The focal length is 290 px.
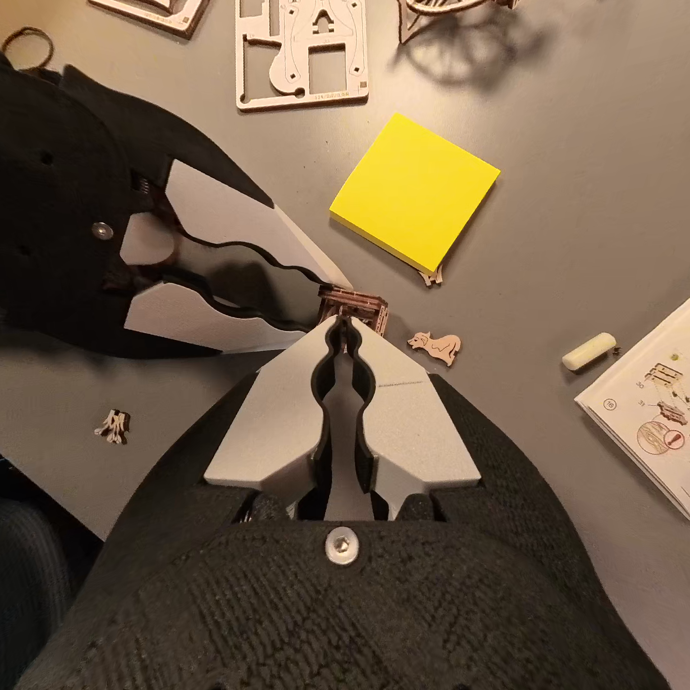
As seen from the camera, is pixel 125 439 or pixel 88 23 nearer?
pixel 125 439

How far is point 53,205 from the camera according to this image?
96mm

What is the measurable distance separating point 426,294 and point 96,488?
9.69 inches

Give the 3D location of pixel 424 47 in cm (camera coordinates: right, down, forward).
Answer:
(5.3, -19.9, 19.4)

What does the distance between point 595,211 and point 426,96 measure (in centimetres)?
13.1

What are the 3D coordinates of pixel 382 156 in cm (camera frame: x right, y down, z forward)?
(2.4, -11.9, 18.3)

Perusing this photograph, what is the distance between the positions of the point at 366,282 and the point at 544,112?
15.8 centimetres

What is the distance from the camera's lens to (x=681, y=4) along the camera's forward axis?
0.603 ft

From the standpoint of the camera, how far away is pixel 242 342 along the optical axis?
146 millimetres

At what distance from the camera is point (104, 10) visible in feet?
0.699

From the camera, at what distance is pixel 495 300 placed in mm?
180

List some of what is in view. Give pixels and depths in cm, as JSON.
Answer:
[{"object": "dog-shaped wooden cut-out", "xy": [437, 345], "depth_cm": 17.7}, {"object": "punched-out wooden sheet", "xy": [302, 52], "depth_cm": 19.7}, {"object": "block", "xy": [364, 304], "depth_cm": 15.5}]

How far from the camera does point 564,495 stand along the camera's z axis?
0.169 meters

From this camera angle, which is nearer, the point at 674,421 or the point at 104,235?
the point at 104,235

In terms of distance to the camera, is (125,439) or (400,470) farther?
(125,439)

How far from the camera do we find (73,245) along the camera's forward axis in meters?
0.102

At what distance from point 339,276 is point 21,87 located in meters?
0.125

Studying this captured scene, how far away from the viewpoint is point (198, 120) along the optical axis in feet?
0.662
